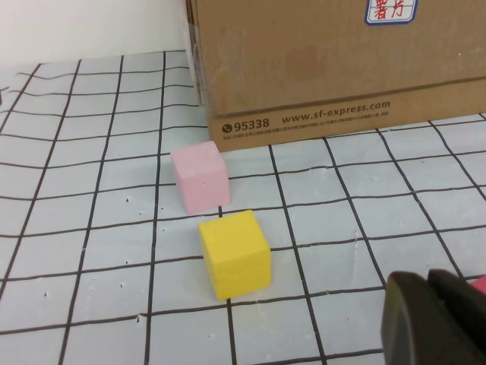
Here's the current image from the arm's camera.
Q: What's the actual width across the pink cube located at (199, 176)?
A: Approx. 3.7 centimetres
